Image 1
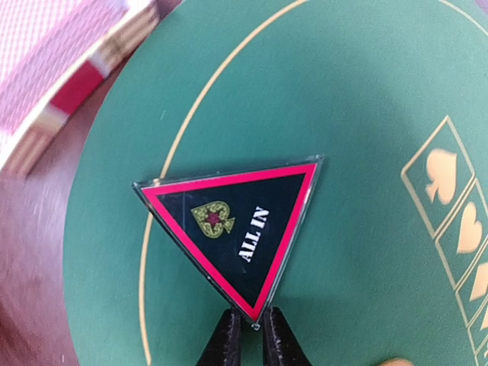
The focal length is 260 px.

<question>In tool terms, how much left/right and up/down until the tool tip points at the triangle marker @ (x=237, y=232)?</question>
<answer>left by 0.5 cm, then up by 3.4 cm</answer>
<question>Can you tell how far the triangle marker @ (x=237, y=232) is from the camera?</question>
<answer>9.1 cm</answer>
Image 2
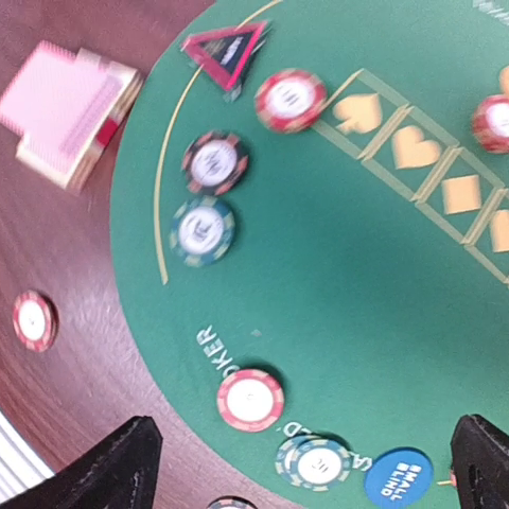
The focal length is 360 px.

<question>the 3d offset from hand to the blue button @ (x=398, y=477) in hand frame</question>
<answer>right by 6.4 cm, then down by 13.5 cm, then forward by 6.4 cm</answer>
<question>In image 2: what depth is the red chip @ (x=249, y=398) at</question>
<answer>20.3 cm</answer>
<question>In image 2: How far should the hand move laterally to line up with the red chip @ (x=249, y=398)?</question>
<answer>left by 3.3 cm</answer>
